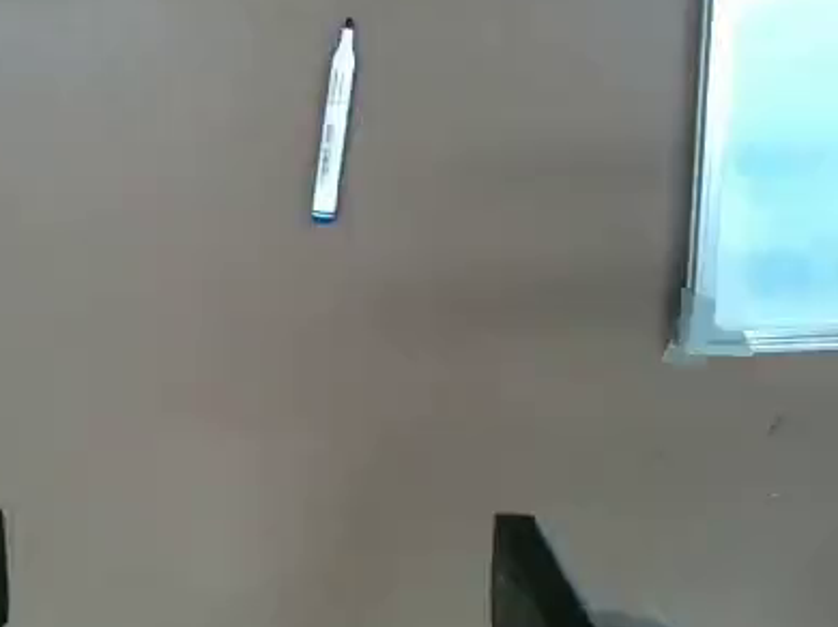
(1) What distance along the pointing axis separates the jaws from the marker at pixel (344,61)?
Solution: About 16.6 inches along the axis.
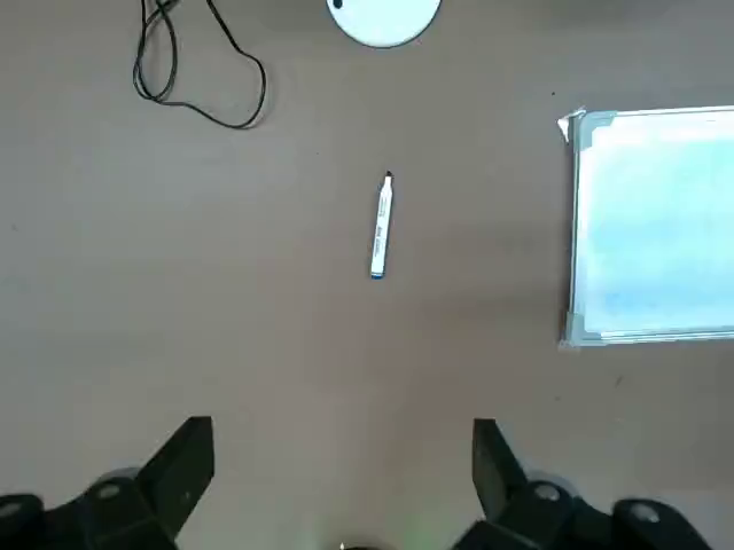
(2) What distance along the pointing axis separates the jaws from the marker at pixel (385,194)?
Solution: About 16.8 inches along the axis.
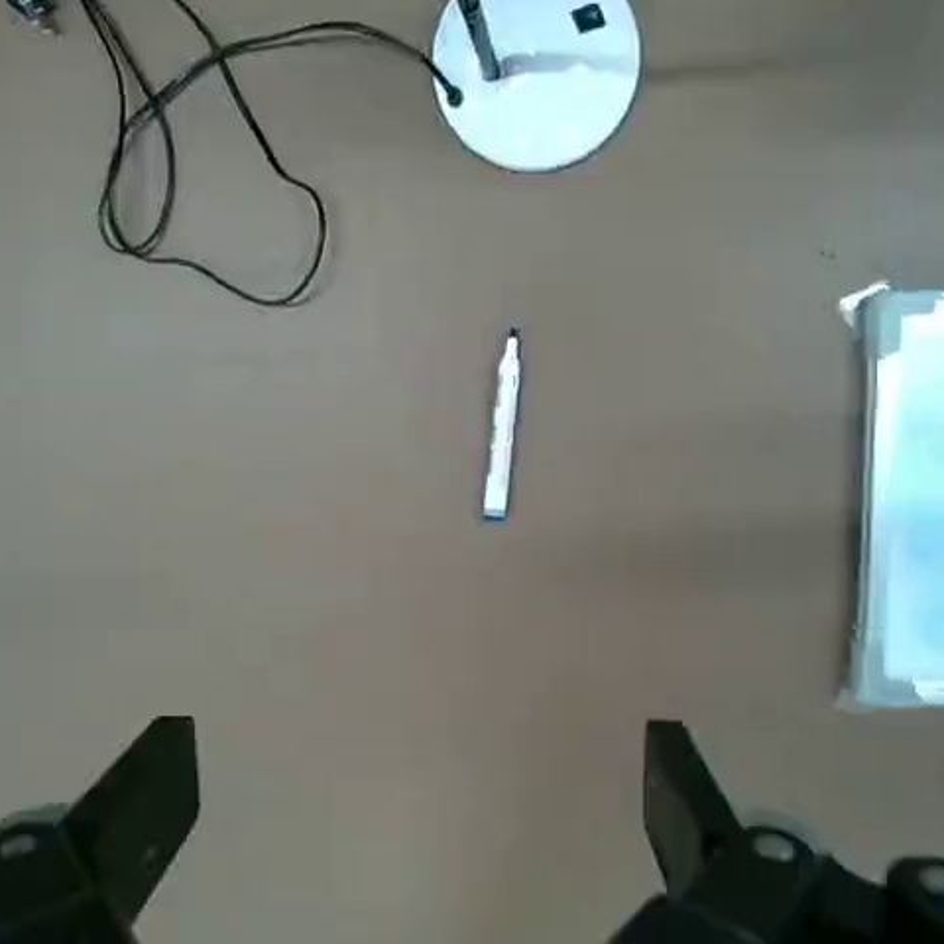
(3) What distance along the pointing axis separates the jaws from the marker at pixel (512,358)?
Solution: About 16.0 inches along the axis.
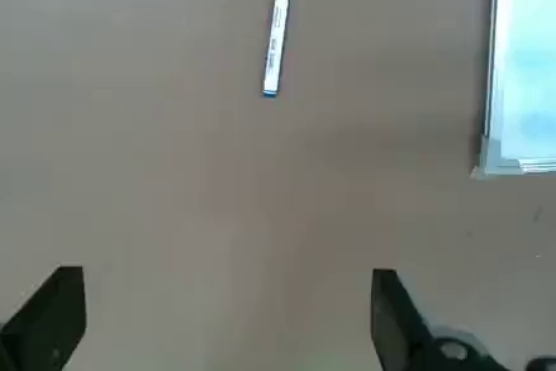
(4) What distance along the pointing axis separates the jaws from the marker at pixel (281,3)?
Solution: About 16.6 inches along the axis.
